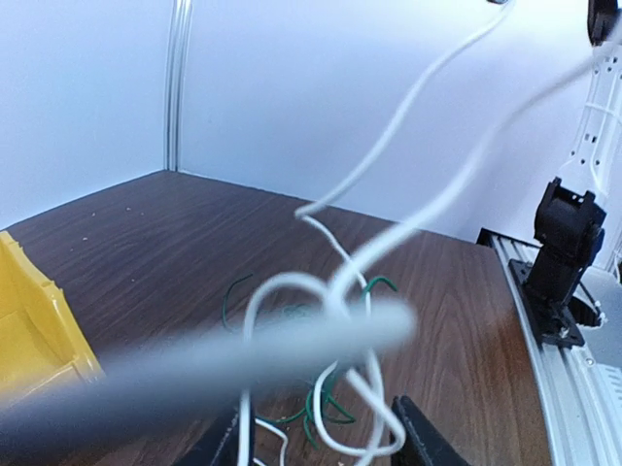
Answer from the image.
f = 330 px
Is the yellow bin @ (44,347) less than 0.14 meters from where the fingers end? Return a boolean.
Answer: False
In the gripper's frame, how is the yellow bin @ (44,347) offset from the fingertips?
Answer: Left 0.225 meters, then down 0.070 meters, then forward 0.074 meters
